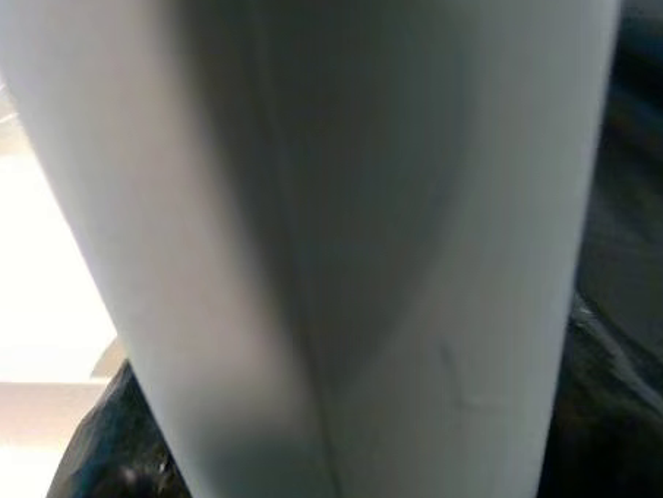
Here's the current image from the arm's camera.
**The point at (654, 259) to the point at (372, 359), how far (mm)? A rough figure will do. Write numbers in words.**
two hundred eleven millimetres

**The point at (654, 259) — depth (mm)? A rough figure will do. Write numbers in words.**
two hundred twenty-five millimetres

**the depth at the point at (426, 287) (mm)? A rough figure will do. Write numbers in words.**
forty-eight millimetres

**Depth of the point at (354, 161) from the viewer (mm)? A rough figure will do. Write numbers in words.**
forty-one millimetres

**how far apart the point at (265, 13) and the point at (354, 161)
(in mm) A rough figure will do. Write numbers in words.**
twelve millimetres

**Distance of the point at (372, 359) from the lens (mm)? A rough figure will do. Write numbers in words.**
forty-eight millimetres

